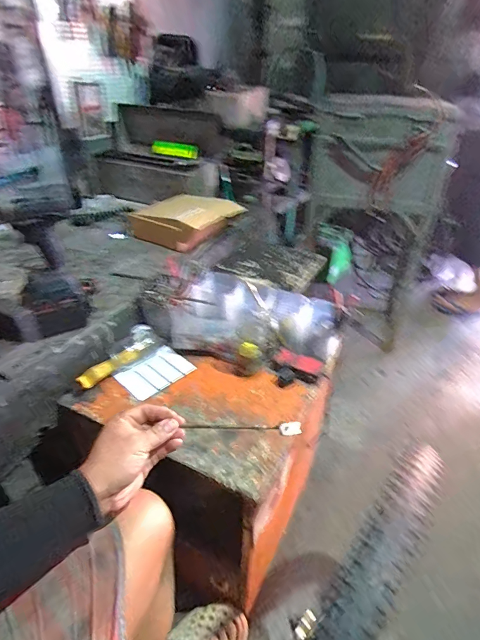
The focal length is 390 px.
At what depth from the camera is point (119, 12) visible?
1451 mm

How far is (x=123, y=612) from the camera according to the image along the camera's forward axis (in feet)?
1.53

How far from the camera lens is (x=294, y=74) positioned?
2.18m

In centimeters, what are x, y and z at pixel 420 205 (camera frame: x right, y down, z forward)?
(61.8, -39.2, 133.9)

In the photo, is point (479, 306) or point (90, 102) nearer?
point (90, 102)

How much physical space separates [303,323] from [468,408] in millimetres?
997

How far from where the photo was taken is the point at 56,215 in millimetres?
734

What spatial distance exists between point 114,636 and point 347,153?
1.34 meters

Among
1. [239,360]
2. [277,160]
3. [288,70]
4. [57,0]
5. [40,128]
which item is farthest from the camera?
[288,70]

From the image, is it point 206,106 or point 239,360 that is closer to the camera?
point 239,360

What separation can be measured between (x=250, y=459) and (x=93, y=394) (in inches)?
13.62

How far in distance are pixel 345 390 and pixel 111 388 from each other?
119.6 cm

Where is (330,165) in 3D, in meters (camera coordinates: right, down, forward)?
(0.307, -0.527, 1.330)

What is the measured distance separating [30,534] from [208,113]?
1.51m

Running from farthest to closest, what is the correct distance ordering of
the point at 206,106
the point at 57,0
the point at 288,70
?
the point at 288,70 → the point at 206,106 → the point at 57,0

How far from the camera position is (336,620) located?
1.095 feet

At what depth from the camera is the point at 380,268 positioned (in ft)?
5.93

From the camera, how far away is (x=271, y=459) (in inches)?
26.16

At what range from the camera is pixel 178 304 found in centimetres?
91.4

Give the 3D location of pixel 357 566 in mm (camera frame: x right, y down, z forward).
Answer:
(110, 231, 365)

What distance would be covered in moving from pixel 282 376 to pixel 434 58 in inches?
69.47

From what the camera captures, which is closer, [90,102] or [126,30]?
[90,102]

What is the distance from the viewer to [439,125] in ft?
3.77
